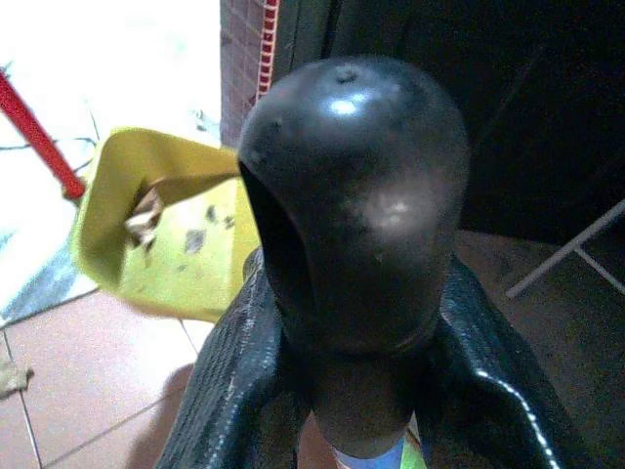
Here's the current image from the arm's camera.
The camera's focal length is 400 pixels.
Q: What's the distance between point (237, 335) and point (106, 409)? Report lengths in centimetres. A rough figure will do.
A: 86 centimetres
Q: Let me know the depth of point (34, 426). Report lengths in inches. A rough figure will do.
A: 28 inches
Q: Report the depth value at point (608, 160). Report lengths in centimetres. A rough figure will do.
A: 91 centimetres
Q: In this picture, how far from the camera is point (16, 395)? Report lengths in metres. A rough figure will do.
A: 0.74 metres
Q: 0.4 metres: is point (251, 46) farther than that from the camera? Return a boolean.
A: true
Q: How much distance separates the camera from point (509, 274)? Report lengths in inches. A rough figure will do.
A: 42 inches
